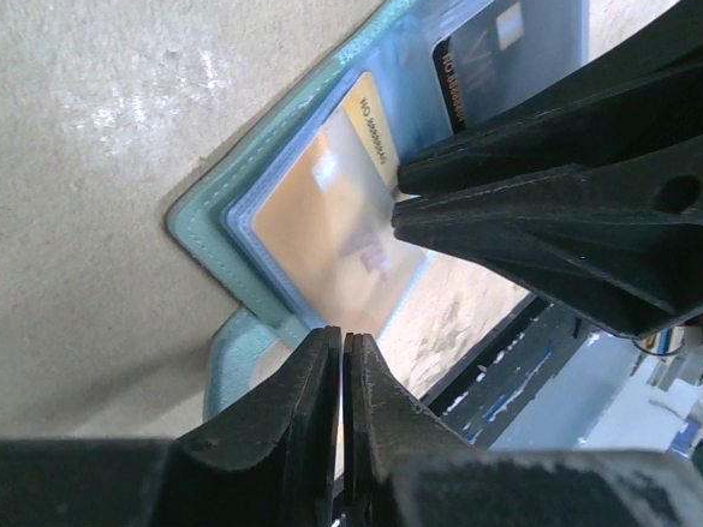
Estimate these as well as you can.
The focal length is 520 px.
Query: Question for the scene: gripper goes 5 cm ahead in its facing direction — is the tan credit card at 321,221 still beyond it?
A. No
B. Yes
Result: A
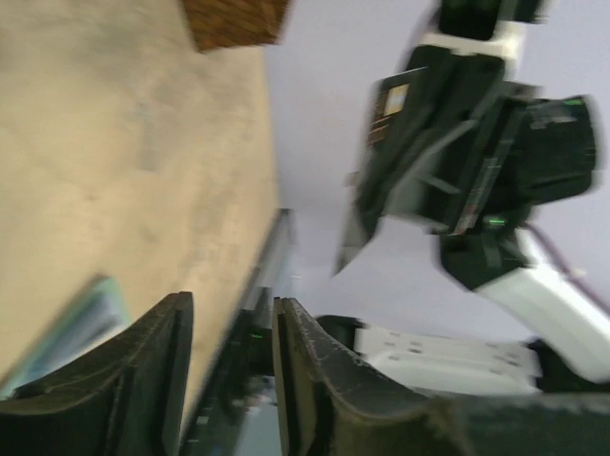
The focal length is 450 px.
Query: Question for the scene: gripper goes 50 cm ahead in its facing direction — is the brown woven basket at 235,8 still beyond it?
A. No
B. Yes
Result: A
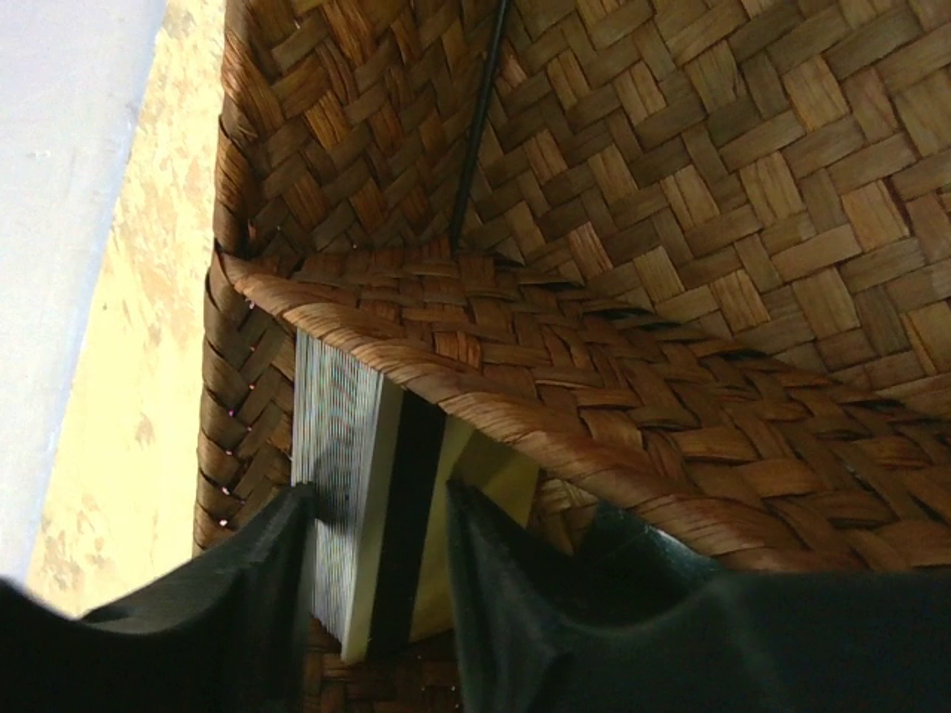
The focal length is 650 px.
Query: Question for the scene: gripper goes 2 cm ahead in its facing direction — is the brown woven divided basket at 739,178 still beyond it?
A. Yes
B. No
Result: A
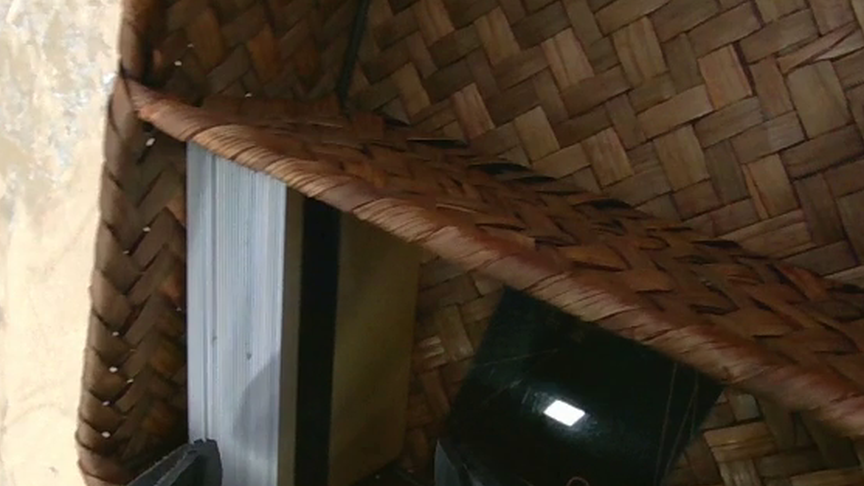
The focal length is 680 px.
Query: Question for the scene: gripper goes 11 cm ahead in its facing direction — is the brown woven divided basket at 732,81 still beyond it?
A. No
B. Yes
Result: A
